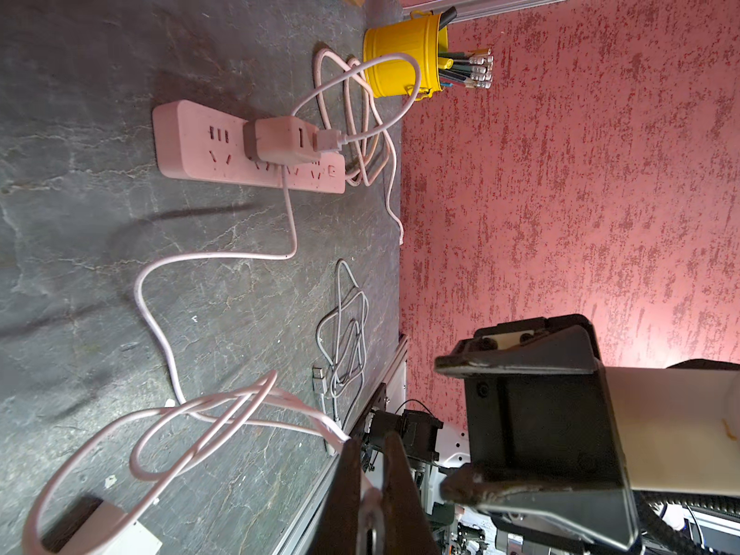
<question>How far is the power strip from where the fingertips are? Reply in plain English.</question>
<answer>Around 0.203m to the power strip.</answer>
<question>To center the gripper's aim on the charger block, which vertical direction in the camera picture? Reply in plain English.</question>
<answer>Shift up, then it points at the charger block.</answer>
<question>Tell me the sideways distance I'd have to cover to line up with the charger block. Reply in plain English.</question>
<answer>Around 0.064m left.</answer>
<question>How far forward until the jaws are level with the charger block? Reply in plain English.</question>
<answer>Around 0.179m forward.</answer>
